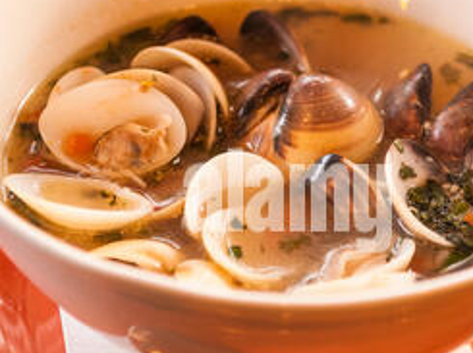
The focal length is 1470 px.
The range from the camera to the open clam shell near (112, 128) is 48.2 centimetres.
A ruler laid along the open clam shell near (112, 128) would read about 4.8 centimetres.
